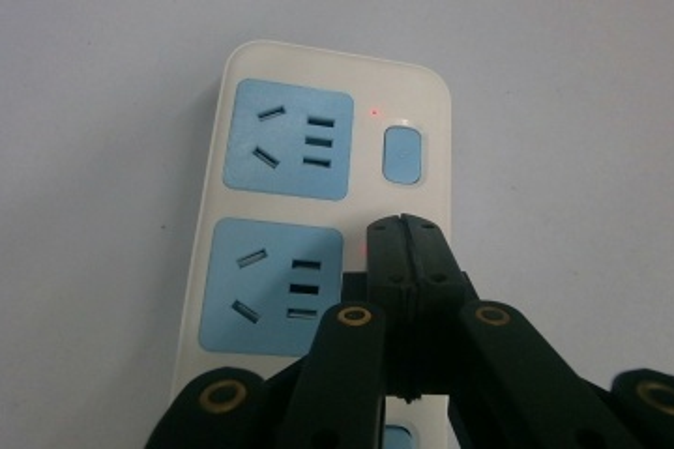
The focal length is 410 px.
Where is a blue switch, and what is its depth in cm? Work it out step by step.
Pixel: (403, 156)
Edge pixels: (401, 126), (401, 184)
Size in the image = 184 − 126 = 58 px
Actual size ≈ 1.9 cm
Distance from the camera = focal length × actual size / size in the image = 410 × 1.9 / 58 = 13.4 cm
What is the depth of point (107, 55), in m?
0.14
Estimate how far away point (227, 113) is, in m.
0.12
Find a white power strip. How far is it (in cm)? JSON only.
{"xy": [248, 197], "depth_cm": 11.1}
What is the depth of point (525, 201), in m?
0.16
